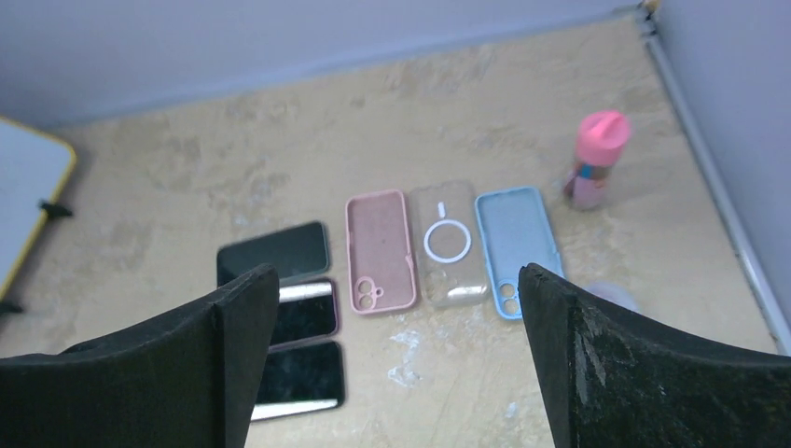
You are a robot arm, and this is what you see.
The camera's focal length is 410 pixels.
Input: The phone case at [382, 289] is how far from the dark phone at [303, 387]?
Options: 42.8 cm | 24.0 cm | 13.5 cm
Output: 13.5 cm
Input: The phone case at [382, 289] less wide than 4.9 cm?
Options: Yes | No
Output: No
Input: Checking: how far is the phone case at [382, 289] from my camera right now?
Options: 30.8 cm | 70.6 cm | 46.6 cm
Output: 46.6 cm
